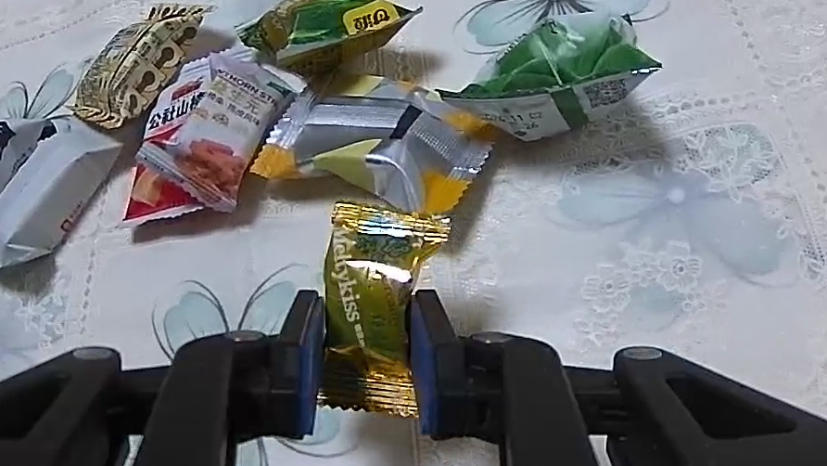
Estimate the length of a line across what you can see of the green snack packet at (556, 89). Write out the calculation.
Actual size ~ 3.2 cm
Edge pixels: (521, 38), (581, 125)
Apparent size = sqrt((581 - 521)**2 + (125 - 38)**2) = 106 px
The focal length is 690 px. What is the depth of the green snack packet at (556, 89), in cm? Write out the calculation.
Distance from the camera = focal length * actual size / apparent size = 690 * 3.2 / 106 = 20.8 cm
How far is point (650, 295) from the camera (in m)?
0.18
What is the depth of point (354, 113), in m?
0.23
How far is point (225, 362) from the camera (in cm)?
8.8
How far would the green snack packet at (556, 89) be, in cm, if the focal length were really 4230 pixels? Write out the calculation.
Distance from the camera = focal length * actual size / apparent size = 4230 * 3.2 / 106 = 127.7 cm
